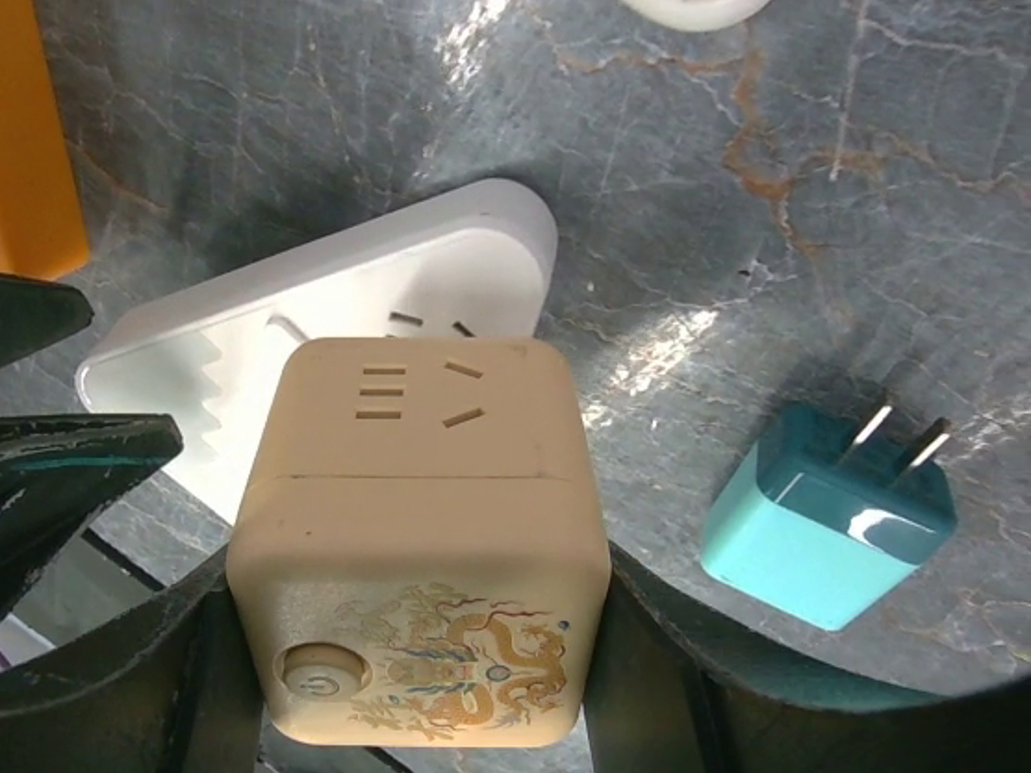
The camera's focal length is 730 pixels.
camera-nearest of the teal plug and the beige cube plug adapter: The beige cube plug adapter
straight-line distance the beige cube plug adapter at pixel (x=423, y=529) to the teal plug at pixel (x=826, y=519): 4.4 inches
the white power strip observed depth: 6.5 inches
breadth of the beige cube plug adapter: 2.1 inches
